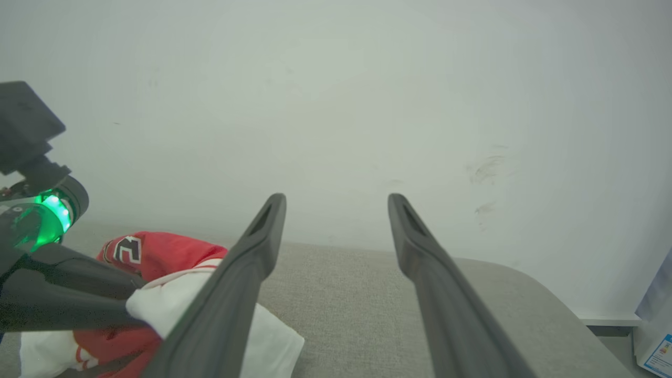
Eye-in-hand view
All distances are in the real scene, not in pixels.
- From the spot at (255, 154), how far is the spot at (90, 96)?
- 40.5 centimeters
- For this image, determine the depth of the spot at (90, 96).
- 56.4 centimeters
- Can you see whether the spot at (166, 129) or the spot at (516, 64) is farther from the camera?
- the spot at (166, 129)
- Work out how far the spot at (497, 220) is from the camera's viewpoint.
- 59.5 centimeters
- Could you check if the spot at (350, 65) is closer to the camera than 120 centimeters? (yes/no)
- yes
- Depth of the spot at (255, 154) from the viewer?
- 58.0 centimeters
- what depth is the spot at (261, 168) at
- 58.9 centimeters
